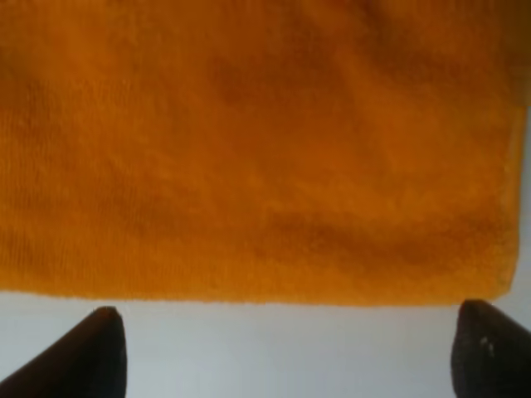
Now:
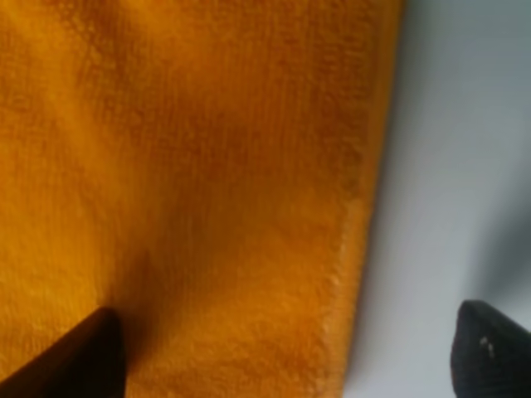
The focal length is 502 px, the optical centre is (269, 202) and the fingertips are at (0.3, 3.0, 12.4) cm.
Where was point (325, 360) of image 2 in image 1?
[506, 221]
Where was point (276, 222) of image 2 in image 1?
[468, 126]
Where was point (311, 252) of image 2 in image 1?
[491, 148]
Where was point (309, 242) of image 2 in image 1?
[490, 140]
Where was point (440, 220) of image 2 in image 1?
out of view
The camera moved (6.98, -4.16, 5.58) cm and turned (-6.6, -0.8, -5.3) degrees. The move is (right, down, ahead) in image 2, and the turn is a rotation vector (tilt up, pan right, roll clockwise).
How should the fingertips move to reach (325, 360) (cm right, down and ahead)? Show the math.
In image 1: (506, 221)
Lens distortion: small
Corrected for the turn = (506, 221) rotated by (6.6, 0.8, 5.3) degrees = (514, 185)
Parallax in x = 514 - 325 = 189 px
Pixels from centre = 514 - 269 = 245 px
Depth = (focal length * move right - pixels from centre * move ahead) / parallax = (502 * 6.98 - 245 * 5.58) / 189 = (3503.96 - 1367.1) / 189 = 2136.86 / 189 = 11.3 cm
Right of the camera = (x - centre x) * depth / focal length = (325 - 269) * 11.3 / 502 = 1.3 cm
Down from the camera = (y - centre y) * depth / focal length = (360 - 202) * 11.3 / 502 = 3.6 cm
From the fingertips = (right, down, depth) - fingertips = (1.3, 3.6, 11.3) - (0.3, 3.0, 12.4) = (1.0, 0.6, -1.1) cm
Between the fingers? yes
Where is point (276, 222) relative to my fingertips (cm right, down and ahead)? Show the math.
In image 1: (468, 126)
Lens distortion: small
Corrected for the turn = (468, 126) rotated by (6.6, 0.8, 5.3) degrees = (490, 85)
Parallax in x = 490 - 276 = 214 px
Pixels from centre = 490 - 269 = 221 px
Depth = (focal length * move right - pixels from centre * move ahead) / parallax = (502 * 6.98 - 221 * 5.58) / 214 = (3503.96 - 1233.18) / 214 = 2270.78 / 214 = 10.6 cm
Right of the camera = (x - centre x) * depth / focal length = (276 - 269) * 10.6 / 502 = 0.1 cm
Down from the camera = (y - centre y) * depth / focal length = (222 - 202) * 10.6 / 502 = 0.4 cm
From the fingertips = (right, down, depth) - fingertips = (0.1, 0.4, 10.6) - (0.3, 3.0, 12.4) = (-0.2, -2.6, -1.8) cm
Between the fingers? no
